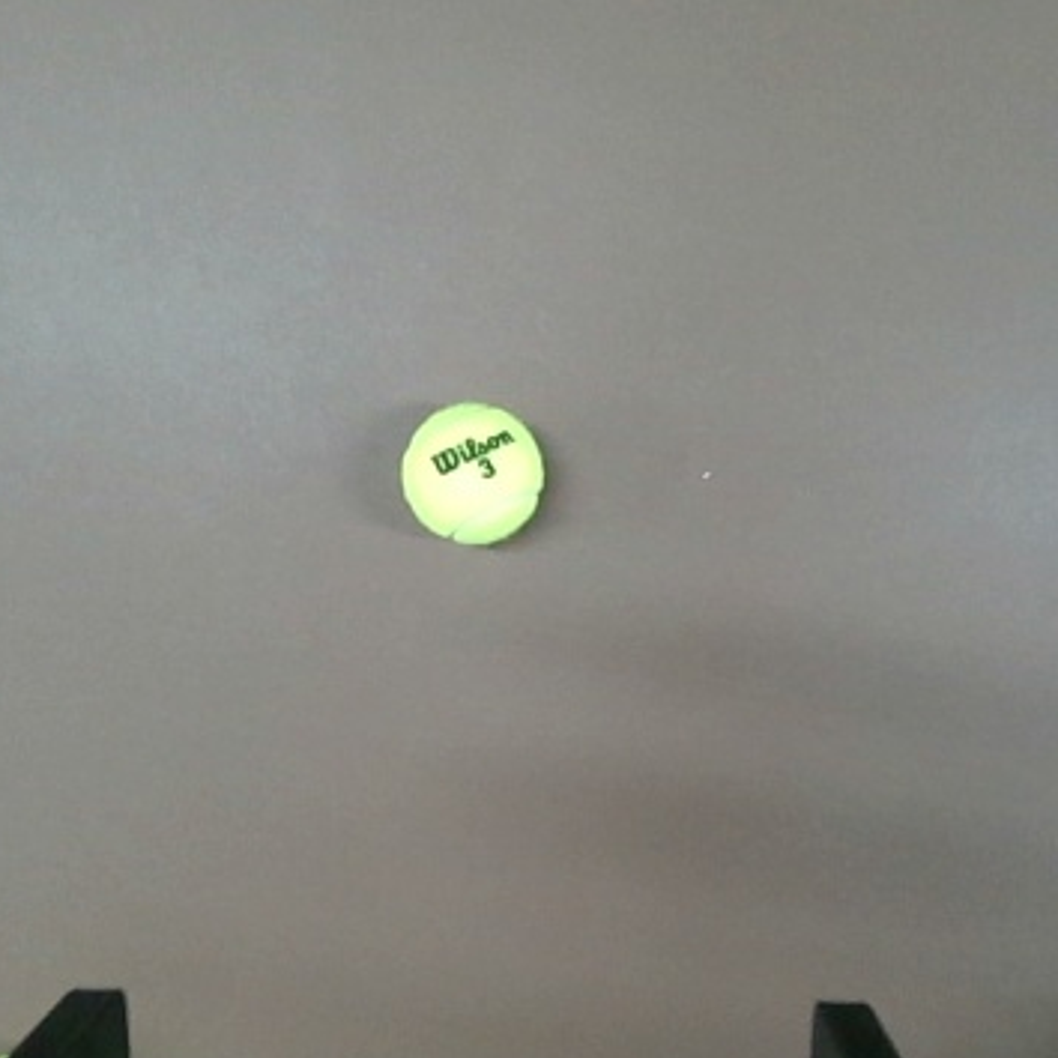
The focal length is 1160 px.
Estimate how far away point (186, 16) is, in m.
0.57
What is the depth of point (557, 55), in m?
0.58
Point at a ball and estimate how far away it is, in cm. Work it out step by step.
Position in the image: (470, 464)
Endpoints: (411, 443), (536, 506)
Size in the image = sqrt((536 - 411)^2 + (506 - 443)^2) = 140 px
True size ≈ 6.7 cm
Depth = focal length * true size / size in the image = 1160 * 6.7 / 140 = 55.5 cm
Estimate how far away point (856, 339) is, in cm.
60.6
